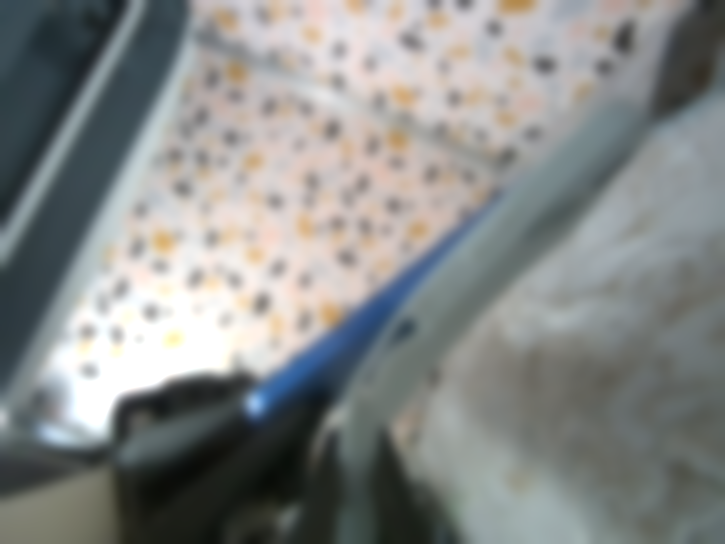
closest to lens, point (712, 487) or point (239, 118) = point (712, 487)
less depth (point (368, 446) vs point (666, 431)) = point (368, 446)
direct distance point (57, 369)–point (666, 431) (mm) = 1151
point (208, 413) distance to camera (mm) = 115
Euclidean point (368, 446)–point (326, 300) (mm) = 752
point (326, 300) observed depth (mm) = 823
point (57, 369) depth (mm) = 771
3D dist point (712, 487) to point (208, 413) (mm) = 303
